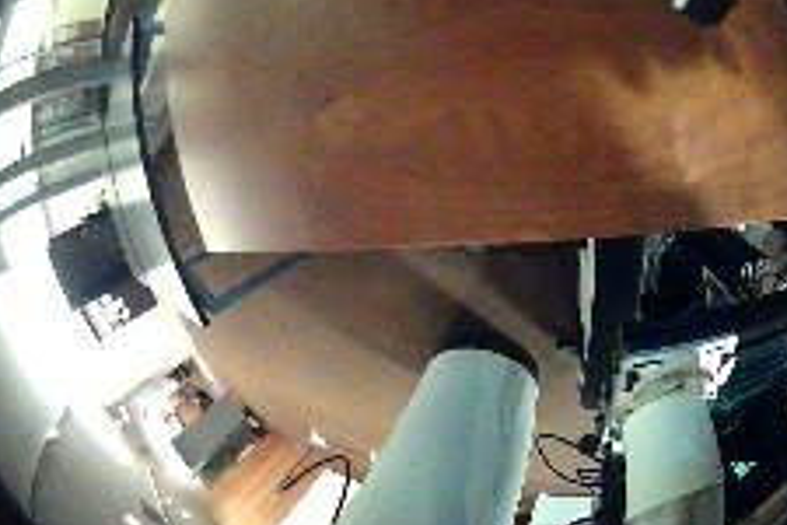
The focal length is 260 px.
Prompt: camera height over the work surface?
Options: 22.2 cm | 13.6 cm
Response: 13.6 cm

